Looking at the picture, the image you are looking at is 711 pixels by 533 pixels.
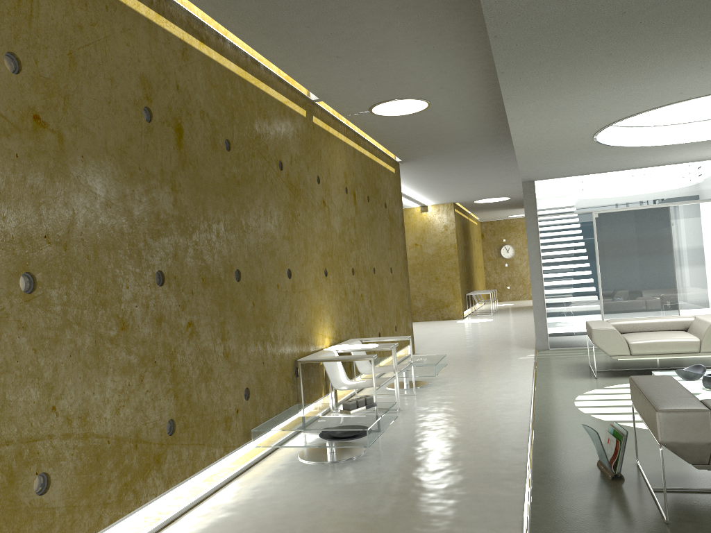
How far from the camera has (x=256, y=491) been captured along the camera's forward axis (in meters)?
4.09

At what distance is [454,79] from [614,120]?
1617 millimetres

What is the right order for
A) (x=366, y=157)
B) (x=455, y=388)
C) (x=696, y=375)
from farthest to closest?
(x=366, y=157)
(x=455, y=388)
(x=696, y=375)

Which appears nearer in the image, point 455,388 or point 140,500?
point 140,500

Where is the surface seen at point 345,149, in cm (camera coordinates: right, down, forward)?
(-13, -146, 767)

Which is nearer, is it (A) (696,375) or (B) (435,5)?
(B) (435,5)

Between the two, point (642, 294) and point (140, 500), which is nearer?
point (140, 500)

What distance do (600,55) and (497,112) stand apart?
3661mm

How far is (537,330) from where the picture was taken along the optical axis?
32.3ft

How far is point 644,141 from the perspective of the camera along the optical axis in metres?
7.54

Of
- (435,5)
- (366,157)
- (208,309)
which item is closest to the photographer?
(208,309)

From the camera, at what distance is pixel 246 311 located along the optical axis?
4.77m

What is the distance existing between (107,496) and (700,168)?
9.16 m

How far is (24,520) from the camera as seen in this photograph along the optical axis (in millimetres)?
2640

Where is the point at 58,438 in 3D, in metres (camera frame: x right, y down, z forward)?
(-1.38, 0.80, 2.86)

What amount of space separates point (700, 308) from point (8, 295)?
9.26 metres

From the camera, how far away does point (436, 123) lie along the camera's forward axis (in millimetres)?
8038

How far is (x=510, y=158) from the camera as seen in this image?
11.1 metres

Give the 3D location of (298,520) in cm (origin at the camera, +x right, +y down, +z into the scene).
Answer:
(-33, 145, 351)

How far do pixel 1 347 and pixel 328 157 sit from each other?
4839mm

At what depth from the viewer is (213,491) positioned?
4134 millimetres

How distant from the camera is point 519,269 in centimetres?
2450

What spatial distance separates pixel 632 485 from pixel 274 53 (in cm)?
415
